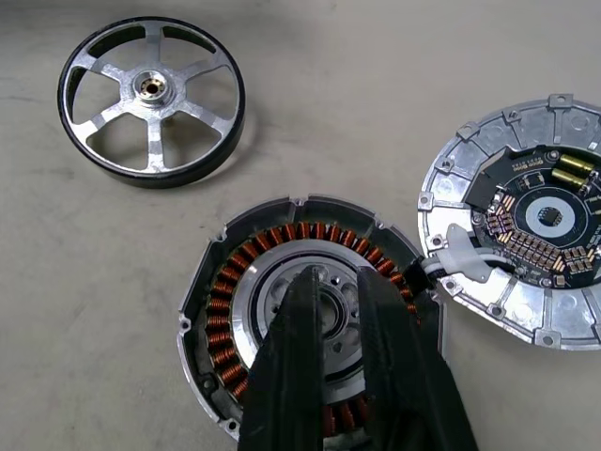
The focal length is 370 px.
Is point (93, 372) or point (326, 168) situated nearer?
point (93, 372)

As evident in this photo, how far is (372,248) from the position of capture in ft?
0.451

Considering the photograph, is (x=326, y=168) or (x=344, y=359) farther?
(x=326, y=168)

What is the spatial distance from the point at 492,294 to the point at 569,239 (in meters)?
0.032

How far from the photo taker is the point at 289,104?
0.648ft

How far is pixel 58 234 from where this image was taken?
15.3cm

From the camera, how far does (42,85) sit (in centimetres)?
18.5

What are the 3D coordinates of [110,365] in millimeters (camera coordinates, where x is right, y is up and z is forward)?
(-66, -51, 132)

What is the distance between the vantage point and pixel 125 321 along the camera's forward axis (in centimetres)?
13.9

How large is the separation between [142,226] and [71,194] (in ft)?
0.116

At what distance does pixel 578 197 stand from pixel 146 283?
16.1 centimetres

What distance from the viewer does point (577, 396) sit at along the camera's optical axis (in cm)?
14.3

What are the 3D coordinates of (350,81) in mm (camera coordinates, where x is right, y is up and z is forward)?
(32, 81, 210)

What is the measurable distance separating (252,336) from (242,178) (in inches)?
3.19

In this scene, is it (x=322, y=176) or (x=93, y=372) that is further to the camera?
(x=322, y=176)

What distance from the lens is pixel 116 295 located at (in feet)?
0.471

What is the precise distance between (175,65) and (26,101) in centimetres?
7.4

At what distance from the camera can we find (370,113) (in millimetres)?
202

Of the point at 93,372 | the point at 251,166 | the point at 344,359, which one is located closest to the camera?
the point at 344,359

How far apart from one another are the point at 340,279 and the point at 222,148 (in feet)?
0.265

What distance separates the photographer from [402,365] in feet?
0.215

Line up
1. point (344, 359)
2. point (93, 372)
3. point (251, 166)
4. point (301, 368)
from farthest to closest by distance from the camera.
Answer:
point (251, 166)
point (93, 372)
point (344, 359)
point (301, 368)

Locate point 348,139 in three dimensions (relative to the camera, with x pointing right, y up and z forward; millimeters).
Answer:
(28, 44, 192)
